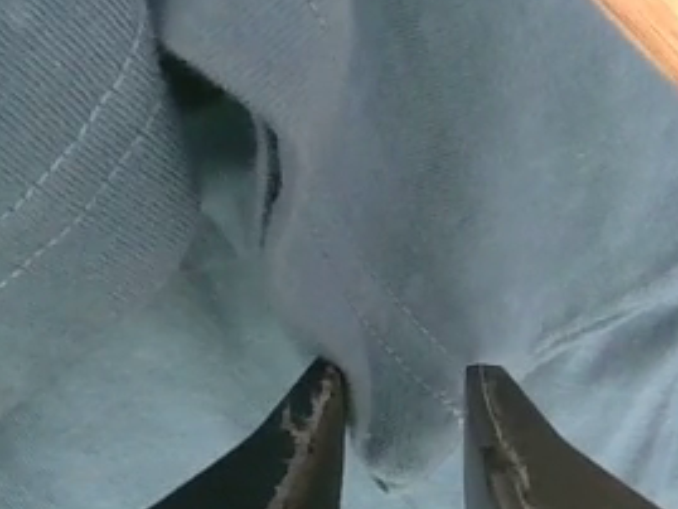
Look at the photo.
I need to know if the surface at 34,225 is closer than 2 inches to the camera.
nope

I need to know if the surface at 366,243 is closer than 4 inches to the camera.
nope

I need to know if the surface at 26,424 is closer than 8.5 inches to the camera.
yep

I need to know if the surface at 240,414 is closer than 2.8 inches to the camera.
nope

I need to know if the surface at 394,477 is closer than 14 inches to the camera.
yep

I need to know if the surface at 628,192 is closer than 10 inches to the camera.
yep

